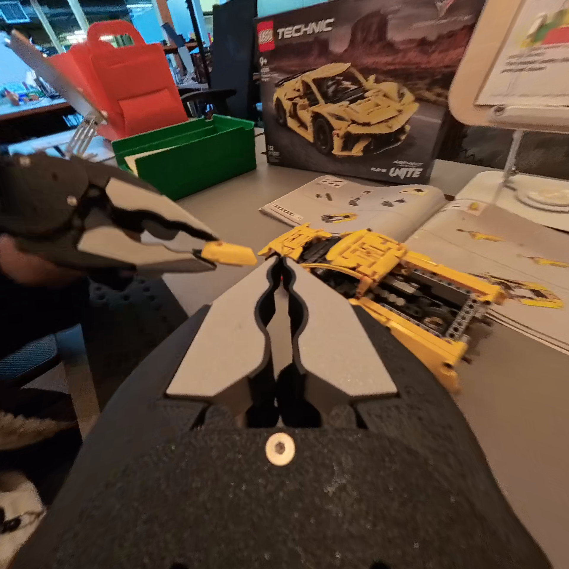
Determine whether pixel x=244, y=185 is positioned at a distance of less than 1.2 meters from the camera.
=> yes
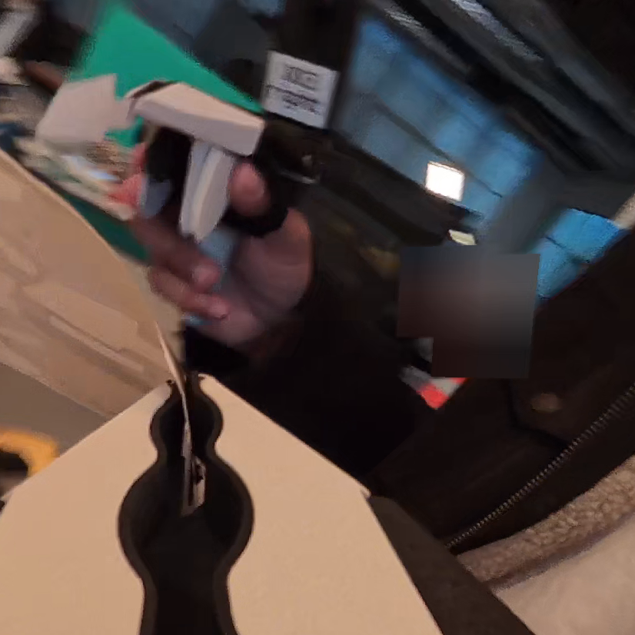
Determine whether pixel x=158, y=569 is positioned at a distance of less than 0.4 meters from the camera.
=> yes
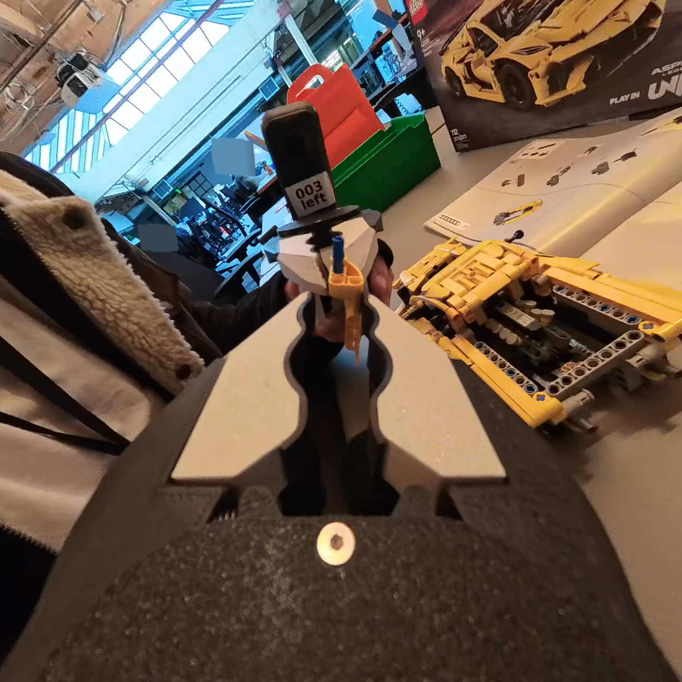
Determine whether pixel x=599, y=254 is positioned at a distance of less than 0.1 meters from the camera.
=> no
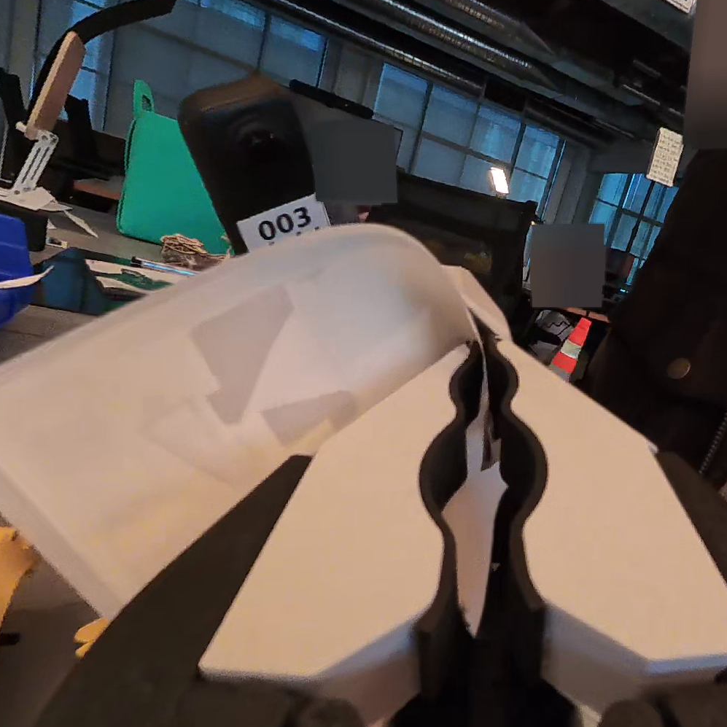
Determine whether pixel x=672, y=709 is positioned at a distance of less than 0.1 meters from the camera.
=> yes
